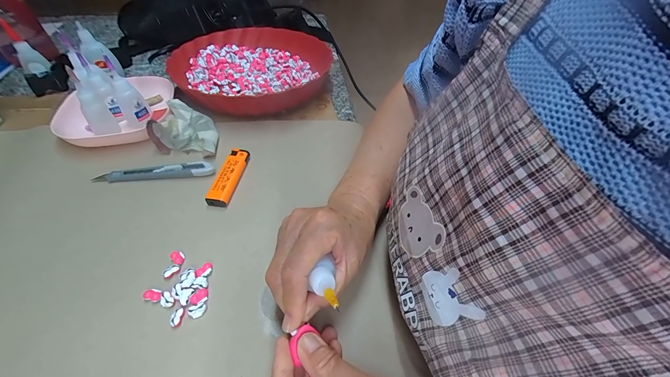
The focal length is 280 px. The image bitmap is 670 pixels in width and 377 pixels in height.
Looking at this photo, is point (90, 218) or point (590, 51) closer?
point (590, 51)

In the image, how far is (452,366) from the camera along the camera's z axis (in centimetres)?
15.8

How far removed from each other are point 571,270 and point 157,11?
764mm

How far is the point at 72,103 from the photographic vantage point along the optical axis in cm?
36.9

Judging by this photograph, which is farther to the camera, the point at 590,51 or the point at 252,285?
the point at 252,285

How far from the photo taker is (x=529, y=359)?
0.439 ft

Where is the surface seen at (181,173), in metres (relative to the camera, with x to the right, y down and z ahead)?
(-0.180, -0.017, 0.335)

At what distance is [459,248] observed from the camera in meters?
0.163

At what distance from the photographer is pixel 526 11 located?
0.170 m

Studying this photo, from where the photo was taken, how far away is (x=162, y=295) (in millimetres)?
245

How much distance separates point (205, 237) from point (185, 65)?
32.9 centimetres

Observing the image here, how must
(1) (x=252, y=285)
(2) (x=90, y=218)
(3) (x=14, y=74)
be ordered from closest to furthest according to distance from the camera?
1. (1) (x=252, y=285)
2. (2) (x=90, y=218)
3. (3) (x=14, y=74)

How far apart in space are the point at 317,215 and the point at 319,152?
0.181 metres

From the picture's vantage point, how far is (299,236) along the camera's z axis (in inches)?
8.24

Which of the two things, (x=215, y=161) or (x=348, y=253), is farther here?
(x=215, y=161)

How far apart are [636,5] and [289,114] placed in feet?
1.197

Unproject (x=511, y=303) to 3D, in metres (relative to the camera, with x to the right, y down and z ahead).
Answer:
(0.087, 0.057, 0.140)

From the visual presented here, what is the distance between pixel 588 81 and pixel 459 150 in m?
0.066

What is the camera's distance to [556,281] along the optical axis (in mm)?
124

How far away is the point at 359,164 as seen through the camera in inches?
12.54

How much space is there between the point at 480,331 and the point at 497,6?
20.7cm

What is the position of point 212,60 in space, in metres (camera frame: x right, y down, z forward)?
(-0.210, -0.218, 0.486)

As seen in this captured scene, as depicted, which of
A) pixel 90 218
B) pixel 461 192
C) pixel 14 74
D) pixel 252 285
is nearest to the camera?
pixel 461 192
